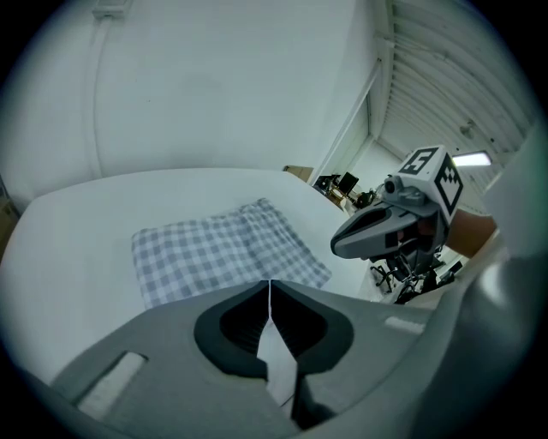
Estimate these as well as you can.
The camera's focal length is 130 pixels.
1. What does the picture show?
A wrist or hand-held gripper camera looks over a white table with a checkered cloth on it, with another gripper bearing black-and-white markers on the right.
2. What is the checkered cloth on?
The checkered cloth is on a white table.
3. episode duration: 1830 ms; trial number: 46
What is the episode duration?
1830 ms
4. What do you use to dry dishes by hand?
A dish towel
5. delta depth the surface at (286, 213) vs the point at (223, 253) in m? Number only.
0.194
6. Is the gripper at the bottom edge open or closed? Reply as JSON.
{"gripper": "closed"}
